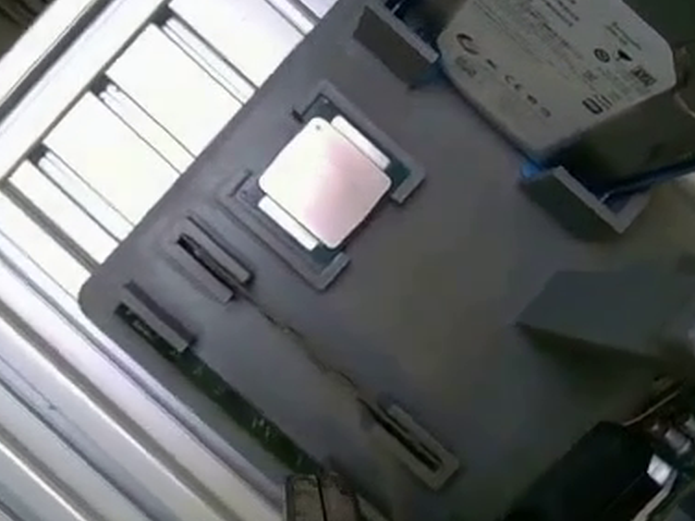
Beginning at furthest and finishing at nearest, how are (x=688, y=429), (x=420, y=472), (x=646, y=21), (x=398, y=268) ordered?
(x=398, y=268) → (x=420, y=472) → (x=688, y=429) → (x=646, y=21)

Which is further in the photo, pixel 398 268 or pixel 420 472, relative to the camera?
pixel 398 268

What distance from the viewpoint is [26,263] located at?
0.300 m

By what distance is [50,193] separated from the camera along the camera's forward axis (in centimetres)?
29.9

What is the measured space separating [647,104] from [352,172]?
111 millimetres

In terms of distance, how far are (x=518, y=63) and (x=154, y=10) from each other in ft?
0.507

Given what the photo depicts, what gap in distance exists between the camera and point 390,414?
287mm

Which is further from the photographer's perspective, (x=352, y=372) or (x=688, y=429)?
(x=352, y=372)

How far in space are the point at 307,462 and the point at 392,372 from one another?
0.051 metres

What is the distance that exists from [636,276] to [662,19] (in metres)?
0.084

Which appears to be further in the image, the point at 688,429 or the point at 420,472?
the point at 420,472

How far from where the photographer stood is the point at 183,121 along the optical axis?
305 millimetres

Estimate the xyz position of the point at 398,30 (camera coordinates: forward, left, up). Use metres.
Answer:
(0.269, -0.018, 0.083)

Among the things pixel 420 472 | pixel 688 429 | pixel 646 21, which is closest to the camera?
pixel 646 21

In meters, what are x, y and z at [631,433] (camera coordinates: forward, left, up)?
(0.271, -0.101, -0.062)

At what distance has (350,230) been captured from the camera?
0.956 ft

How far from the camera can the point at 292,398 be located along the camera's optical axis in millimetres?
301

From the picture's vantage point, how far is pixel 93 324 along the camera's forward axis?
302 mm

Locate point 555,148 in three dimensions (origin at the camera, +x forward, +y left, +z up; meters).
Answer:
(0.285, -0.077, 0.042)

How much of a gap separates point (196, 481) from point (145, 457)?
2.5 cm

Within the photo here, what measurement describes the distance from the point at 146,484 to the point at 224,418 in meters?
0.046

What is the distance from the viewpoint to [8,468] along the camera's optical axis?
0.296 m

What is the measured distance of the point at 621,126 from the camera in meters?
0.242
